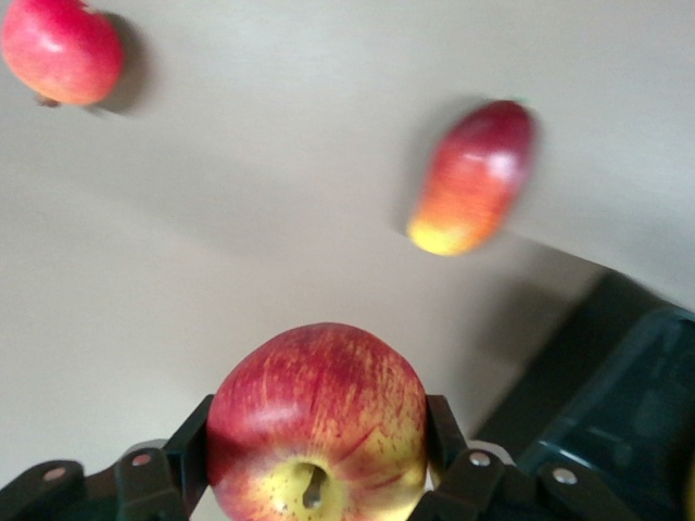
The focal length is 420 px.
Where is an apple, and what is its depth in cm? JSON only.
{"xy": [317, 420], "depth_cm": 11.6}
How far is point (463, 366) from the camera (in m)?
0.398
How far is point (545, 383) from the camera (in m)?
0.334
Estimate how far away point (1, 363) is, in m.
0.516
